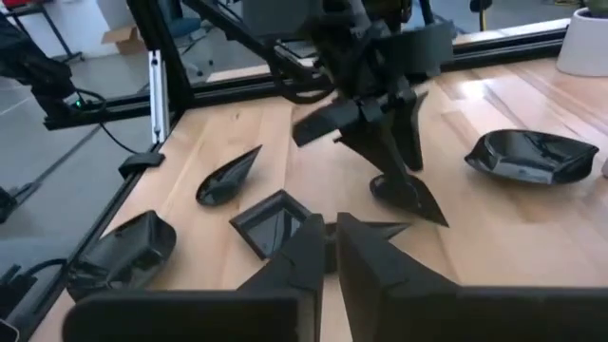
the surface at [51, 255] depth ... 292 mm
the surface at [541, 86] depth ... 422 mm
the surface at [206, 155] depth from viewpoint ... 418 mm
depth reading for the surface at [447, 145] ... 351 mm
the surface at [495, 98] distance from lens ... 418 mm
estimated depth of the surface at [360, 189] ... 316 mm
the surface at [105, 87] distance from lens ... 3187 mm
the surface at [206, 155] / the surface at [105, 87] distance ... 3474 mm
